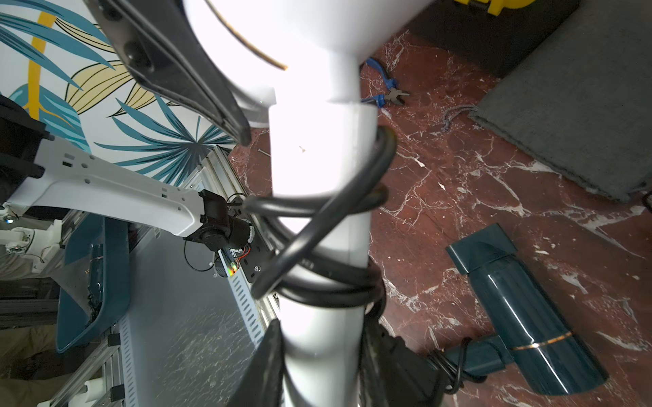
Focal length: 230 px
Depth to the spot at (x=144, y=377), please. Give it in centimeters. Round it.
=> 54 cm or so.
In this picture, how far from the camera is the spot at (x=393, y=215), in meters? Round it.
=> About 0.39 m.
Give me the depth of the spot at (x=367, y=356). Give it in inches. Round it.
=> 3 in from the camera.
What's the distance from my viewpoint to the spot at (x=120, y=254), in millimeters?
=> It's about 674 mm away.
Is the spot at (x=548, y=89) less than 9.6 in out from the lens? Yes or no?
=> No.
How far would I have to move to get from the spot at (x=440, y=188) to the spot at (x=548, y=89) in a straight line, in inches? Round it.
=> It comes to 8 in.
